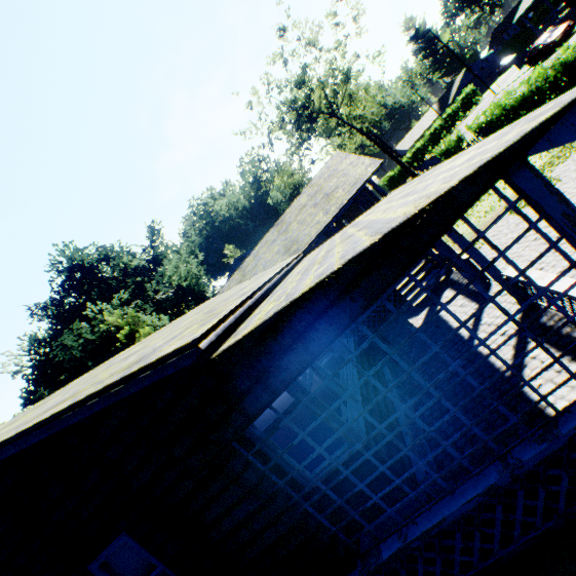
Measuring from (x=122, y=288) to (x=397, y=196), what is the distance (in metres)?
46.1

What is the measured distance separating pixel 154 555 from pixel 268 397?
345 centimetres

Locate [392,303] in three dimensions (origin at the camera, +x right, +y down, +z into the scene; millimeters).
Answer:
(4276, 634, 13394)

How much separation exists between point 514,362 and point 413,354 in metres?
6.40

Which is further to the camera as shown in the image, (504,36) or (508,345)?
(504,36)

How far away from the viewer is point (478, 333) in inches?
304

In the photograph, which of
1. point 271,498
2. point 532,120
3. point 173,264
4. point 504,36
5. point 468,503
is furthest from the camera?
point 504,36

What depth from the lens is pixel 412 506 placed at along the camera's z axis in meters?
4.53

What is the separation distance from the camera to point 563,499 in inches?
142

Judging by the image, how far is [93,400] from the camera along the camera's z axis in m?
3.44

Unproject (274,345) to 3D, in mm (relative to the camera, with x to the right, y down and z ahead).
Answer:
(-128, 553, 3139)

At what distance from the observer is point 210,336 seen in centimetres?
352

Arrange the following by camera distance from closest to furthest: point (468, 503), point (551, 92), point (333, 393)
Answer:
1. point (468, 503)
2. point (333, 393)
3. point (551, 92)

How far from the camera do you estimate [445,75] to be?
7936 cm

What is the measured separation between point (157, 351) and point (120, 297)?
42.7 metres

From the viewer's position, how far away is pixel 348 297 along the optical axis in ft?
9.67

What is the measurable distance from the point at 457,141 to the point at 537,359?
2777cm

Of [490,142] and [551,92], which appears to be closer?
[490,142]

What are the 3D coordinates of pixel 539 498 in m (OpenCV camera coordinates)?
(2.85, 2.39, 3.65)

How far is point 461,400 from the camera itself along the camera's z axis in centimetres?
650

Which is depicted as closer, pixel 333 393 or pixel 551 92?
pixel 333 393

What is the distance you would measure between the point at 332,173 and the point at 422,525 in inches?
569

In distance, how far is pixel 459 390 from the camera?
6.77 meters
